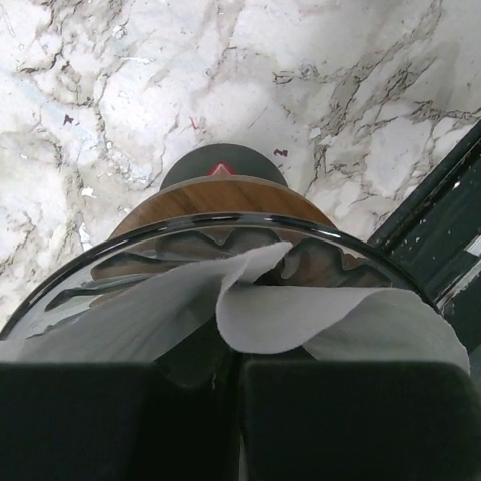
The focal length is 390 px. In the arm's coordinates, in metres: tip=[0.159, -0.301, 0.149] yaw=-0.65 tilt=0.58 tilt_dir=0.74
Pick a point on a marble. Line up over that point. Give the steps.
Marble: at (74, 100)
Spot straight below the gripper: (234, 214)
Error right in the image ≈ -0.097 m
Error up in the image ≈ 0.075 m
Image right, in the arm's axes = (cos(yaw), sin(yaw)) = (cos(-0.65), sin(-0.65)) = (0.796, -0.605)
Image up, in the arm's axes = (-sin(yaw), cos(yaw)) = (0.605, 0.796)
Move = error right × image right + error up × image up = -0.097 × (0.796, -0.605) + 0.075 × (0.605, 0.796) = (-0.032, 0.118) m
Target = tip + move = (0.159, -0.301) + (-0.032, 0.118) = (0.127, -0.183) m
Distance to move = √((-0.032)² + 0.118²) = 0.122 m
Lined up to begin with (within 0.02 m)? 0.122 ≥ 0.02, so no
